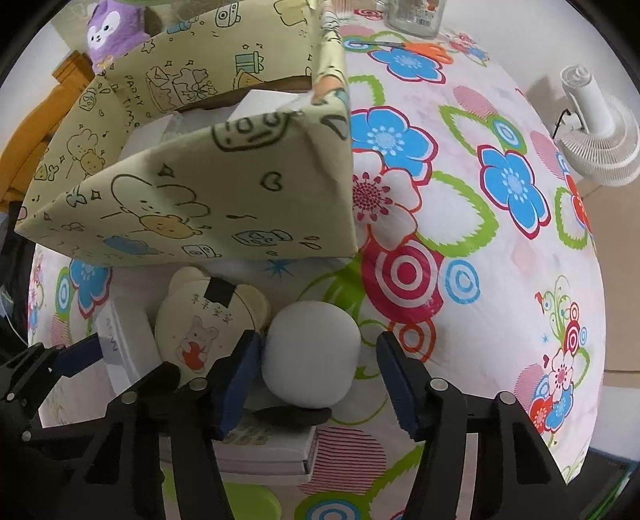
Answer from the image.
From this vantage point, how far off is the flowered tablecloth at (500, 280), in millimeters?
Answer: 128 millimeters
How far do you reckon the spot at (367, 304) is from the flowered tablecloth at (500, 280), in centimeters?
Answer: 9.2 centimeters
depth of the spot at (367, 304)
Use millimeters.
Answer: 132 millimeters
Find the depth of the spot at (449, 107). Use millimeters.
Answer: 160 millimeters
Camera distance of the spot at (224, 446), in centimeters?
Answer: 8.5 centimeters
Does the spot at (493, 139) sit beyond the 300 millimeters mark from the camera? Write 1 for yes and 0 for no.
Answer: 0
